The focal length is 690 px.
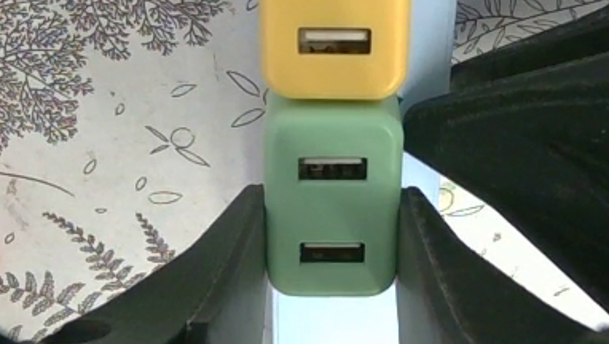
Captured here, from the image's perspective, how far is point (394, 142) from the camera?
0.122 metres

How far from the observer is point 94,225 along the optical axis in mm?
218

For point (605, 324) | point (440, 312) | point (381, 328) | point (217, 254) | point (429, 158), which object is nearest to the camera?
point (440, 312)

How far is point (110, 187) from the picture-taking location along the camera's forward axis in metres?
0.211

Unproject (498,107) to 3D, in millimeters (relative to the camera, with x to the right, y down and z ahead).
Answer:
(40, -13, 138)

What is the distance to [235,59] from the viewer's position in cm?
19.2

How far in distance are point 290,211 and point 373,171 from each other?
0.056 feet

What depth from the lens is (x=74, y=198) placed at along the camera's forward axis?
21.4 cm

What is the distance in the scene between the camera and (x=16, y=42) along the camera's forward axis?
0.192 meters

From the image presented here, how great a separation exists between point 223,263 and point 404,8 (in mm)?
51

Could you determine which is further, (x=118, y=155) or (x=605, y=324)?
(x=605, y=324)

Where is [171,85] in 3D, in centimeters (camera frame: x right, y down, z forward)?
(-3.8, -2.5, 19.6)

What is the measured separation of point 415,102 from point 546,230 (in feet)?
0.142

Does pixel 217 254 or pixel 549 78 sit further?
pixel 549 78

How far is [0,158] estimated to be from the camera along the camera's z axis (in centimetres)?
20.8

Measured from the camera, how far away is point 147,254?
22.2 centimetres

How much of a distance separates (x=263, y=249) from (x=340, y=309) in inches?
3.51
